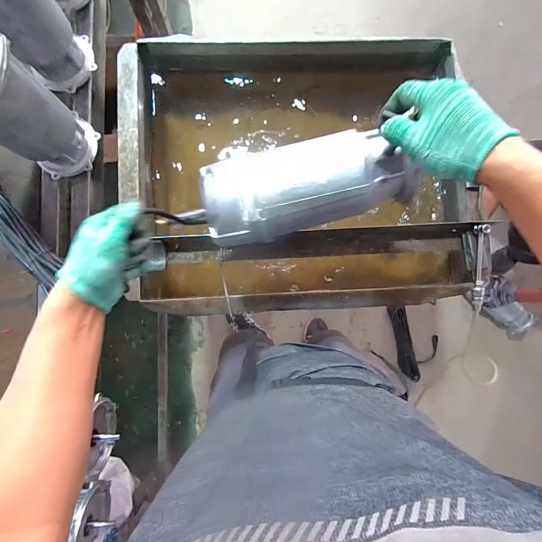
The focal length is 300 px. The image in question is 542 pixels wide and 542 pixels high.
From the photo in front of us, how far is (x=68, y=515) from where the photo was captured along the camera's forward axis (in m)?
0.304

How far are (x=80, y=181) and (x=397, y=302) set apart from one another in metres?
0.707

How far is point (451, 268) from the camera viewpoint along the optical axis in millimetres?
727

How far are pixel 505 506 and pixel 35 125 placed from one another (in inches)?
28.25

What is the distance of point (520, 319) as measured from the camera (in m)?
1.353

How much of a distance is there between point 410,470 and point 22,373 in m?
0.374

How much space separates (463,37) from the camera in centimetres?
181.6

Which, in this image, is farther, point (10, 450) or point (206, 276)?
point (206, 276)

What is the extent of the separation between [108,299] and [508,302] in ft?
5.172

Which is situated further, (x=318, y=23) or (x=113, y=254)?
(x=318, y=23)

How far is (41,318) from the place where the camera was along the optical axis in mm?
322

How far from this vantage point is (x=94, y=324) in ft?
1.168

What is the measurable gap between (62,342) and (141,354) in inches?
48.87

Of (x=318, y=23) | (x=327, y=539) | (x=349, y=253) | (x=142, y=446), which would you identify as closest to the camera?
(x=327, y=539)

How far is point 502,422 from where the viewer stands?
149.3 cm

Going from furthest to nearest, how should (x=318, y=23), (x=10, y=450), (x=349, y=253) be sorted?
1. (x=318, y=23)
2. (x=349, y=253)
3. (x=10, y=450)

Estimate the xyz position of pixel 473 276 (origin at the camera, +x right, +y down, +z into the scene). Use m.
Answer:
(0.421, 0.011, 0.632)

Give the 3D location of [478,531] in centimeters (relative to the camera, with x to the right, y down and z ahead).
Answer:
(12.7, 16.0, 18.7)

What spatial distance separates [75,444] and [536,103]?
2.269 m

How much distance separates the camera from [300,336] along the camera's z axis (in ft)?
4.625

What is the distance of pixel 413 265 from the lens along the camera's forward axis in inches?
30.94

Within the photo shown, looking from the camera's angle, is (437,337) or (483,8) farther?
(483,8)

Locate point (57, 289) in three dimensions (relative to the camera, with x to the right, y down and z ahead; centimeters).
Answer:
(-23.5, 2.0, 33.3)
